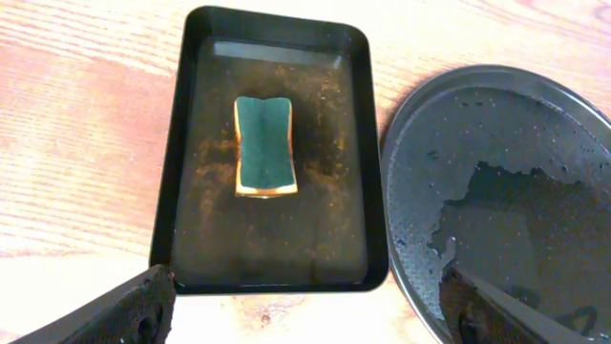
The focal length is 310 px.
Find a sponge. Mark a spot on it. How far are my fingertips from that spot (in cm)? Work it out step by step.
Where the fingertips would meet: at (305, 282), depth ≈ 9.5 cm
Sponge: at (263, 144), depth ≈ 27.9 cm
Ahead = object depth - fingertip depth = 27.9 - 9.5 = 18.4 cm
Right of the fingertips ≈ -4.0 cm
Down from the fingertips ≈ -5.9 cm
Distance = √(ahead² + right² + down²) = √(18.4² + (-4.0)² + (-5.9)²) = 19.7 cm
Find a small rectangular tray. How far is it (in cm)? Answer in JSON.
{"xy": [187, 191], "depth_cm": 27.9}
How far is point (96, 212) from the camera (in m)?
0.263
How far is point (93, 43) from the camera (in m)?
0.313
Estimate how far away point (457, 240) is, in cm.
31.3
